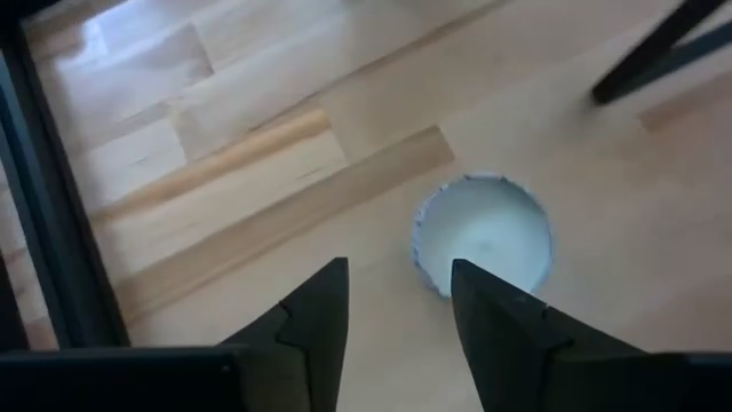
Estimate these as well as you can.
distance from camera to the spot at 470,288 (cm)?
8.9 centimeters from the camera.
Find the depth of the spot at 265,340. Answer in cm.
Somewhere near 6.1 centimeters.
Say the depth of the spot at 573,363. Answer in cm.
Depth: 5.3 centimeters.
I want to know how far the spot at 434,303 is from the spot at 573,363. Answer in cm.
That's roughly 15.7 centimeters.
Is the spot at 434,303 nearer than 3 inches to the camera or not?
no
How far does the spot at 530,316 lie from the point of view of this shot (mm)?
The camera is 70 millimeters from the spot at 530,316.
